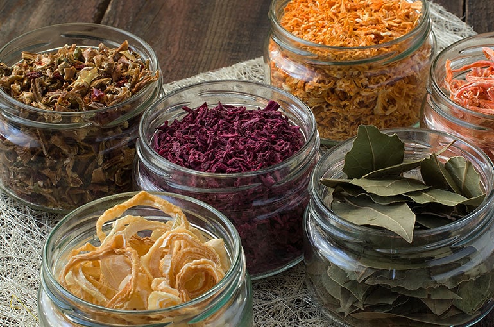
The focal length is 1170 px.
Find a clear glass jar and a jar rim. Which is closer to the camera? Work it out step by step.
Clear glass jar: pixel (240, 192), depth ≈ 54.7 cm
Jar rim: pixel (165, 310), depth ≈ 45.6 cm
Compare the depths: 45.6 < 54.7
Closer: jar rim
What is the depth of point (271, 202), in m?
0.56
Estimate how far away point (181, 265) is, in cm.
48.3
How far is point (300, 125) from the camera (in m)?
0.60
